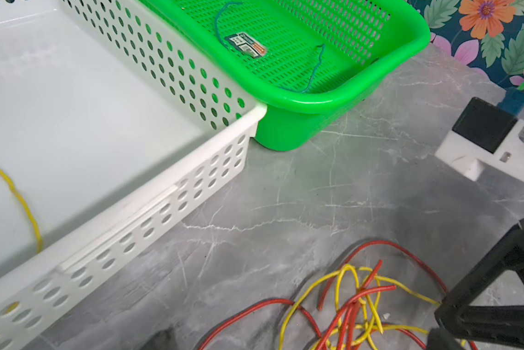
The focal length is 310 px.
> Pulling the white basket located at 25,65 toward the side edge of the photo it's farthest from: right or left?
right
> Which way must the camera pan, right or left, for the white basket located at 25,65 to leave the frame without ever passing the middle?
right
